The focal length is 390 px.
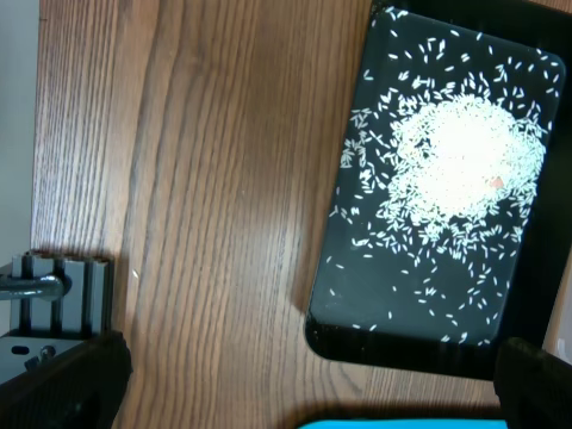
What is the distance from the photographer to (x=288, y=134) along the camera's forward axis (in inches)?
11.42

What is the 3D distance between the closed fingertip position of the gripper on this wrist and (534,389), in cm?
4.9

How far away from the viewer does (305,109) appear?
0.946 feet

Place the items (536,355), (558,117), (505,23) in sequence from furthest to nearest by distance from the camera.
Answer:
(558,117)
(505,23)
(536,355)

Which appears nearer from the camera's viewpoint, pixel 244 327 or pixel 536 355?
pixel 536 355

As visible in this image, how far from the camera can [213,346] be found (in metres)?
0.31

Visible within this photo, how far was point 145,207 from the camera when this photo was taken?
29.1 centimetres

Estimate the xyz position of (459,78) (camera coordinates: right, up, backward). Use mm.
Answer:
(134, 105, -288)

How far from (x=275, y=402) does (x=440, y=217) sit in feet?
0.66

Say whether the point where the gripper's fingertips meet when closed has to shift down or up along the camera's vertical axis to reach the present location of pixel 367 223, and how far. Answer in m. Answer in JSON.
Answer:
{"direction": "up", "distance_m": 0.027}

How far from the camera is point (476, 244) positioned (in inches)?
12.07

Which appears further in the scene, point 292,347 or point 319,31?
point 292,347

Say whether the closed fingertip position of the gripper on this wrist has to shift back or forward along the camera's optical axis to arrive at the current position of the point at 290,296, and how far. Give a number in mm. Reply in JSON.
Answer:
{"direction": "forward", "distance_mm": 212}

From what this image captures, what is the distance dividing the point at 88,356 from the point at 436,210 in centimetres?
27.4

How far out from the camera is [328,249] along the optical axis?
0.30m

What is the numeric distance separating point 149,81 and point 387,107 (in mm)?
174

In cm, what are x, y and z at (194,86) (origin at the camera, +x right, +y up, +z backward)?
(-6.5, 9.2, -28.2)

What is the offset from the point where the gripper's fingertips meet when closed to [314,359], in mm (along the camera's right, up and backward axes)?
(17, -84, -220)

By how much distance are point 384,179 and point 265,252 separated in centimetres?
10.8

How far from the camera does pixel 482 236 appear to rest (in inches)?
12.05

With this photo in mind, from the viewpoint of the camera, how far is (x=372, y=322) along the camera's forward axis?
31.1 centimetres

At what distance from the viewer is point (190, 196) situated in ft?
0.96

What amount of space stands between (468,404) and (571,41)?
30.7 cm

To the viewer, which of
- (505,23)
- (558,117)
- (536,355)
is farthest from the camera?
(558,117)

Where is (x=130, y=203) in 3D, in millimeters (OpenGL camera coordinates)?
(-113, 8, -290)

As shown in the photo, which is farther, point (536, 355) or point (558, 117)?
point (558, 117)

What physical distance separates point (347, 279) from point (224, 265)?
3.79 inches
